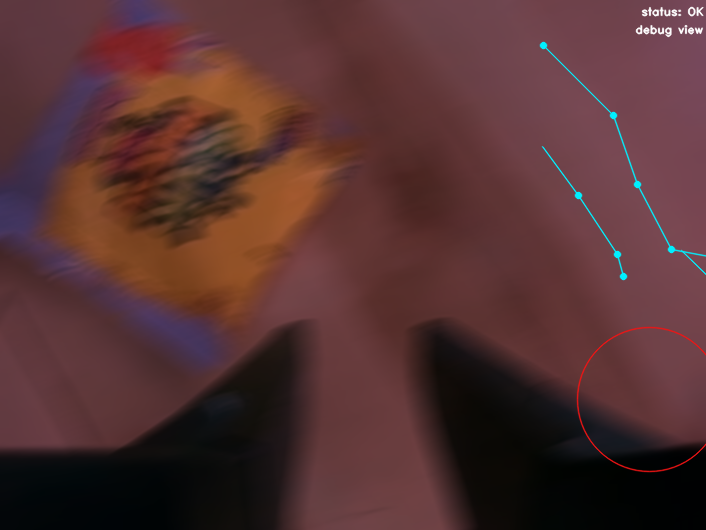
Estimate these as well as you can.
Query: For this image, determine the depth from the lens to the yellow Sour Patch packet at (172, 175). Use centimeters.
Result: Along the camera's viewing axis, the yellow Sour Patch packet at (172, 175) is 13.2 centimeters out.
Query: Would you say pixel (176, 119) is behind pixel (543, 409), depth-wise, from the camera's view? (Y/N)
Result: Y
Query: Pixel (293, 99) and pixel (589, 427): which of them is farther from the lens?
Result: Given pixel (293, 99) and pixel (589, 427), the farther one from the lens is pixel (293, 99).
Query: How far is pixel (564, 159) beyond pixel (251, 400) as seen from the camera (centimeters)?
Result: Along the optical axis, pixel (564, 159) lies beyond pixel (251, 400) by 7.2 centimeters.
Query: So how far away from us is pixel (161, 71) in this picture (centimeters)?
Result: The camera is separated from pixel (161, 71) by 14.2 centimeters.
